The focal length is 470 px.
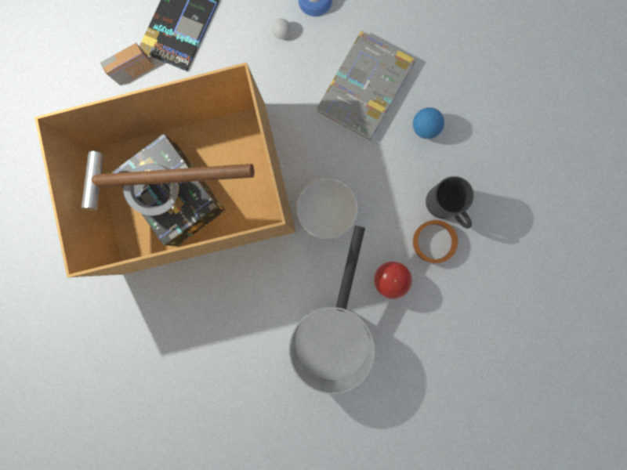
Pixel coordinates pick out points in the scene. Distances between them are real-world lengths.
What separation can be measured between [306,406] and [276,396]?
0.223 ft

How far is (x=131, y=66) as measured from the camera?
103.7 cm

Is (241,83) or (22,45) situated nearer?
(241,83)

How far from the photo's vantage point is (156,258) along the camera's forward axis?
2.862ft

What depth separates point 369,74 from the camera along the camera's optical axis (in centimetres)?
103.5

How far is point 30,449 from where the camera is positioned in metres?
1.042

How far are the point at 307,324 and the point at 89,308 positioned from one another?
490 millimetres

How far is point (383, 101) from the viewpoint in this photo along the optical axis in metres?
1.030

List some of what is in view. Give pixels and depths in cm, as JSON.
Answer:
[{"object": "hammer", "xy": [153, 177], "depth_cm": 85.8}, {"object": "box", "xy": [127, 64], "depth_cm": 102.2}, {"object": "book", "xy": [365, 84], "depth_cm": 103.4}]

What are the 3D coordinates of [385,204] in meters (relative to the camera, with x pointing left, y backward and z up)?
(-0.158, -1.038, 0.066)

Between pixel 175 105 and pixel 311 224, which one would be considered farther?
pixel 311 224

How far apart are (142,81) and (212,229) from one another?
14.99 inches

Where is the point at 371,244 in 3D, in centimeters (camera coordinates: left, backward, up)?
(-12.6, -103.4, -2.1)

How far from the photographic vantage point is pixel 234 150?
1.058 meters

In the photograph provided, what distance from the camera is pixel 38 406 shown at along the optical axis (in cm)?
104.7

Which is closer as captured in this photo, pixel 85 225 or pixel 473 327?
pixel 85 225

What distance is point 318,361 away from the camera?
1020mm

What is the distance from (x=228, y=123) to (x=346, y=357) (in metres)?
0.582
